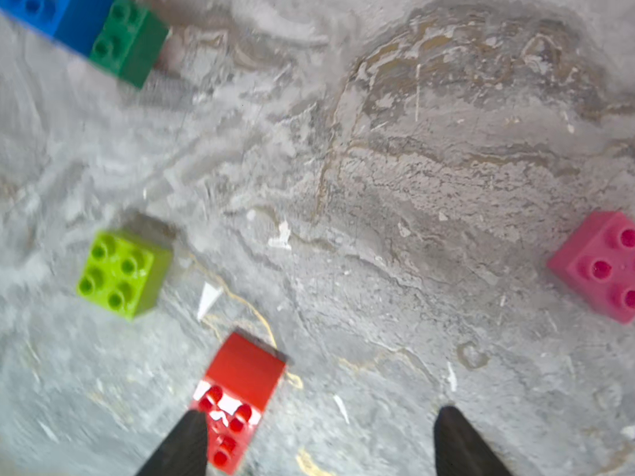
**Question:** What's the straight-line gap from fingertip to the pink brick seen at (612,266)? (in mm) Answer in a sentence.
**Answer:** I'd put it at 138 millimeters.

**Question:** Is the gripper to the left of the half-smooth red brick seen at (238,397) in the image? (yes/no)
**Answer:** No.

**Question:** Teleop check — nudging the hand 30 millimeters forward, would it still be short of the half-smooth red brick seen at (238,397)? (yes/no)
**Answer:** Yes.

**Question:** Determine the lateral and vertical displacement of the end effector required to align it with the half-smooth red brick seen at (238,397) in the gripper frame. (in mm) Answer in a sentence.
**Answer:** Go 40 millimeters to the left and 60 millimeters down.

